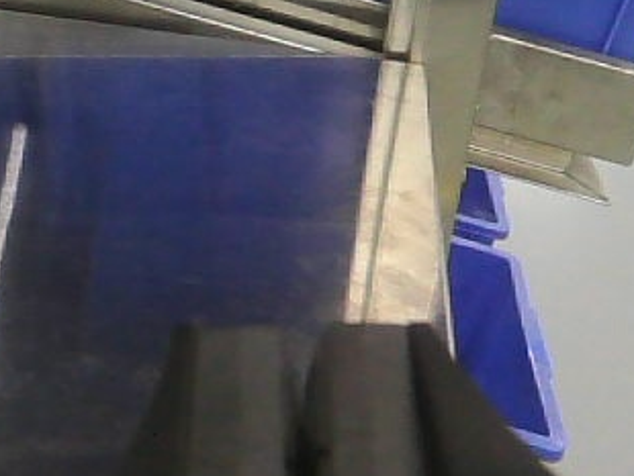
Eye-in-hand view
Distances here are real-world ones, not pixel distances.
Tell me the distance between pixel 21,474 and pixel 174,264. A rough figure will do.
roughly 121 millimetres
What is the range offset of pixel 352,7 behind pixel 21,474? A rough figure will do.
roughly 359 millimetres
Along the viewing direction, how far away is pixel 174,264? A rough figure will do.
roughly 385 millimetres
